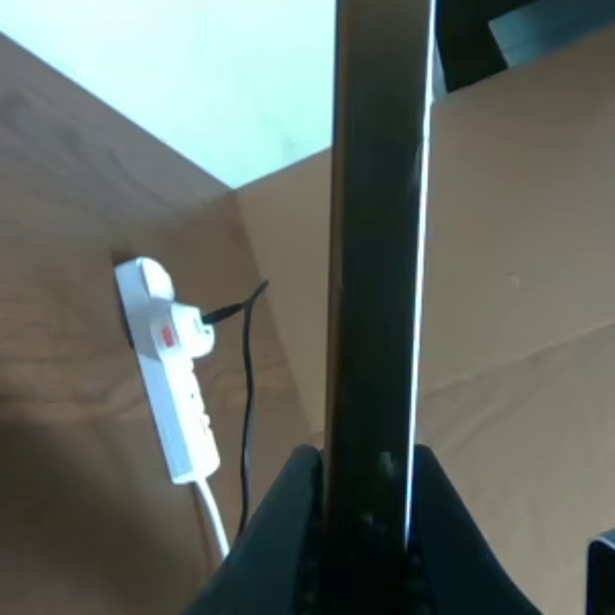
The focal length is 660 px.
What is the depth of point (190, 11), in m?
0.633
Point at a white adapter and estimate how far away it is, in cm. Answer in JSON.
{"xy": [174, 339], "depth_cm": 56.8}
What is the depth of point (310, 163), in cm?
106.2
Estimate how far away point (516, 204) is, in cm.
94.9
